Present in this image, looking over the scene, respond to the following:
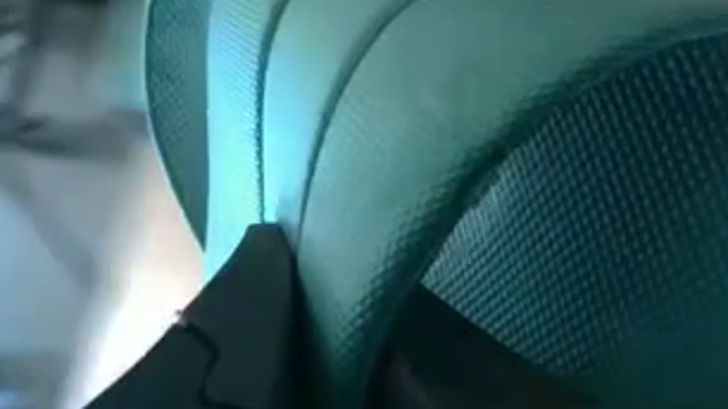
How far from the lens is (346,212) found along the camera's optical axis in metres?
0.09

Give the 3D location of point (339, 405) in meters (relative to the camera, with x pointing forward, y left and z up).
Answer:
(0.083, 0.003, -0.021)

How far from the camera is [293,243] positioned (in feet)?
0.32

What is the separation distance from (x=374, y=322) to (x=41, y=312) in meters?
2.80

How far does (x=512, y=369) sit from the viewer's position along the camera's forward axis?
0.232 ft

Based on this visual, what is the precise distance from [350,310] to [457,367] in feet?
0.04

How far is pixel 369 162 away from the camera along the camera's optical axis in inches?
3.42

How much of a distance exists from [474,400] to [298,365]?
32 millimetres

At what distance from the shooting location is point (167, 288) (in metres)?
0.65

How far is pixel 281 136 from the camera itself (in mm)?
107

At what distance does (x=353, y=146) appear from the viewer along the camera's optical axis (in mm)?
91

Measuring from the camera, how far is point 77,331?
239.0 cm

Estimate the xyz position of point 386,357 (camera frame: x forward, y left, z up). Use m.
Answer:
(0.073, -0.002, -0.014)

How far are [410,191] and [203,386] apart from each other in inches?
1.16

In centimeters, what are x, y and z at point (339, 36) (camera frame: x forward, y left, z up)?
(10.4, 0.4, 2.3)

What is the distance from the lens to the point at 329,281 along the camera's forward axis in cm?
8.6
